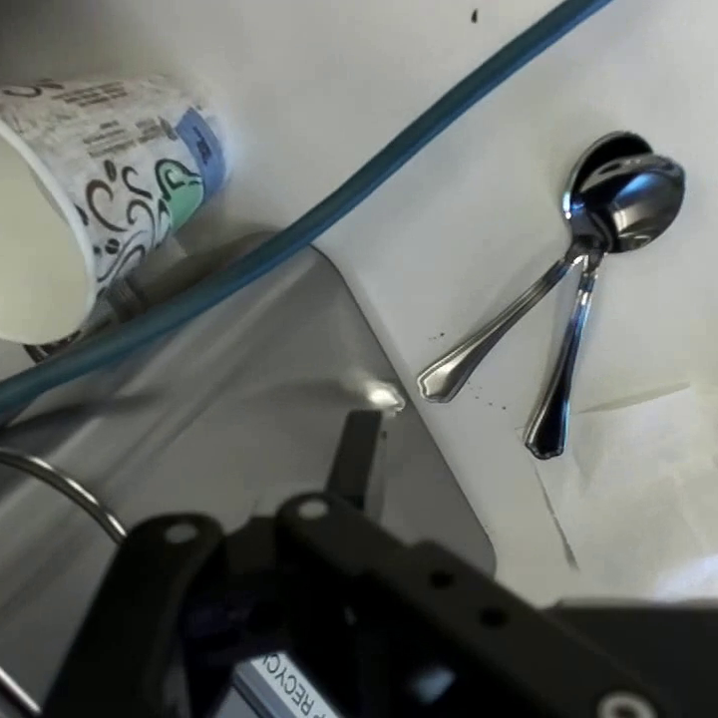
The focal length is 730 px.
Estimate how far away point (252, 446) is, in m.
0.267
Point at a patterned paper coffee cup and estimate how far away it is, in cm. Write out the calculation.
Pixel: (146, 174)
Edge pixels: (36, 83), (54, 343)
Size in the image = √((54 - 36)² + (343 - 83)²) = 261 px
True size ≈ 8.7 cm
Depth = focal length × true size / size in the image = 730 × 8.7 / 261 = 24.3 cm
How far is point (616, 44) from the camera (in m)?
0.259
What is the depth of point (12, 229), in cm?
24.8
